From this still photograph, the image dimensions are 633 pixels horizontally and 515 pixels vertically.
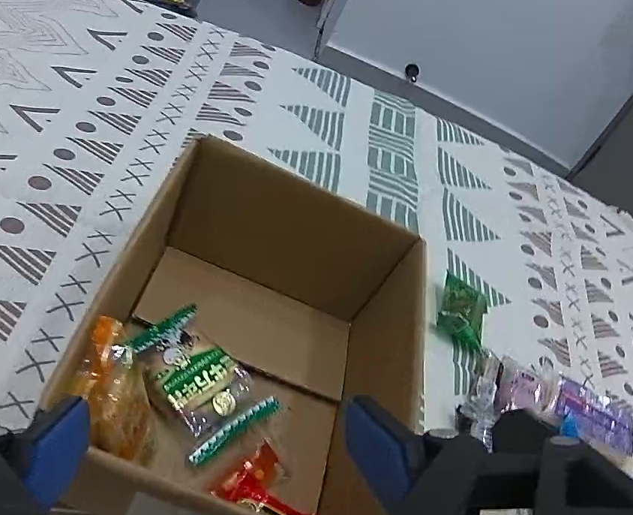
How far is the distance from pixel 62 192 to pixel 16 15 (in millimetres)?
291

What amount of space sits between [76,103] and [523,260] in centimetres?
46.5

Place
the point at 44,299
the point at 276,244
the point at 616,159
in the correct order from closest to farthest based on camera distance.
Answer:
the point at 44,299
the point at 276,244
the point at 616,159

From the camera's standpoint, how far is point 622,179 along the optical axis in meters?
1.489

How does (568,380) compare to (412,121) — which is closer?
(568,380)

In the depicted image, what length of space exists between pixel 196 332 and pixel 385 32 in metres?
1.441

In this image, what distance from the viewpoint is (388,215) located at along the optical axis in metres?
0.520

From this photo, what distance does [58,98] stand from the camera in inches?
17.89

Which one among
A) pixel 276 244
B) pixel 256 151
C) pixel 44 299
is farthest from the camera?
pixel 256 151

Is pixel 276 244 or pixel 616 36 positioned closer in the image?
pixel 276 244

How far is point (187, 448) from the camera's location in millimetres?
278

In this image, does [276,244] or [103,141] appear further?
[103,141]

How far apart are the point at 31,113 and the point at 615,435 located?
0.583m

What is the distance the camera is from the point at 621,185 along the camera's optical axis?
149.1cm

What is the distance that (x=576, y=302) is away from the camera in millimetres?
555

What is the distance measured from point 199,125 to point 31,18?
245 millimetres

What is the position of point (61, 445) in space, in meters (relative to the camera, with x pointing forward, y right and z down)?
(0.107, -0.054, 0.041)

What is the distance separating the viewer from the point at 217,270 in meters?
0.380

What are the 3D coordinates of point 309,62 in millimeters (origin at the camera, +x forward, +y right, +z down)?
(647, -3, -234)

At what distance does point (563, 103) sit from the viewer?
1.597 m

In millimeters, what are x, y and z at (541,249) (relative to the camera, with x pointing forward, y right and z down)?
(584, 251, -10)

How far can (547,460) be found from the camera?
89 mm

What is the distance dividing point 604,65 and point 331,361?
61.58 inches
